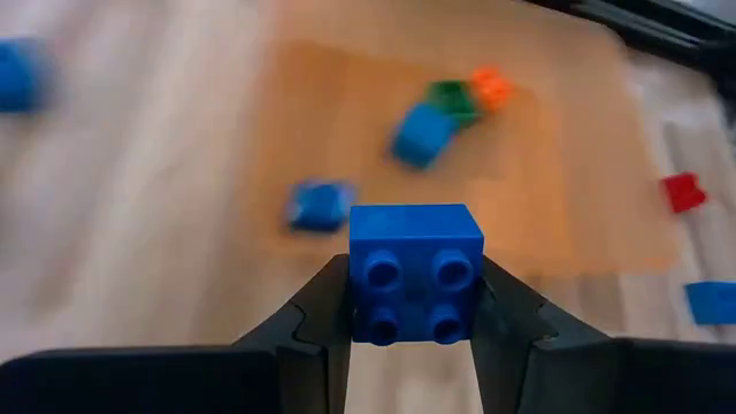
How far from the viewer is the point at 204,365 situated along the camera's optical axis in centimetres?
3.5

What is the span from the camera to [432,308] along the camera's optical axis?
0.090 meters

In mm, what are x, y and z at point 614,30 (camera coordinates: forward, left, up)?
(399, -264, 195)

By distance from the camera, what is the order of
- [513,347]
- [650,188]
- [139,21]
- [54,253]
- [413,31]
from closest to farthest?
[513,347] → [54,253] → [139,21] → [413,31] → [650,188]

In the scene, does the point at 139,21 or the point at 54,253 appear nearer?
the point at 54,253

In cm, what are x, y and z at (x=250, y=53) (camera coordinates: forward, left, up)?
(27.2, 8.8, 11.5)

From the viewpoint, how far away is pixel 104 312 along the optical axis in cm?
19.2

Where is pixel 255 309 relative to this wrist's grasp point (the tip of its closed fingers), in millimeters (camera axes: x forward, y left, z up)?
(104, 76, -38)

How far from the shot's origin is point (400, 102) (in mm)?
294

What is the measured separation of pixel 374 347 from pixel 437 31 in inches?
9.61

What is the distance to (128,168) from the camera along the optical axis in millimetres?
220

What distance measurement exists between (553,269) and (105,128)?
1.049ft

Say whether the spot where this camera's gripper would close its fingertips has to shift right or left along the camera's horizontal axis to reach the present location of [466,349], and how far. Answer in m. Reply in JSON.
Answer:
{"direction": "right", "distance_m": 0.052}

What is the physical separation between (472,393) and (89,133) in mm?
282

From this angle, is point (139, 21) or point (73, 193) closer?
point (73, 193)

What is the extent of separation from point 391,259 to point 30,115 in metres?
0.250

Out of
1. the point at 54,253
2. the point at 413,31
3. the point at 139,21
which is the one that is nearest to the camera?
the point at 54,253

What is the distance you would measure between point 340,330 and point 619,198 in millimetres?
334

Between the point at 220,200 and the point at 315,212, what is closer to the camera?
the point at 315,212

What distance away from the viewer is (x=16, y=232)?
19.3 cm

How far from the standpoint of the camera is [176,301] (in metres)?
0.203

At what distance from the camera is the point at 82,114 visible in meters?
0.223

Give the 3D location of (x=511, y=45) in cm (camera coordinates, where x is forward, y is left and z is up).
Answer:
(30.6, -11.6, 13.6)

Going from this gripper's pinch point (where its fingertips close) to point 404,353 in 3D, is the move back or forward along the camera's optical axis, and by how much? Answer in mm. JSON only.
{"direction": "forward", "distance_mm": 119}

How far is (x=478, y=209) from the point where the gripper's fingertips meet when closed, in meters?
0.186

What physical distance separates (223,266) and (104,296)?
0.061 m

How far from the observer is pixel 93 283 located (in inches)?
7.68
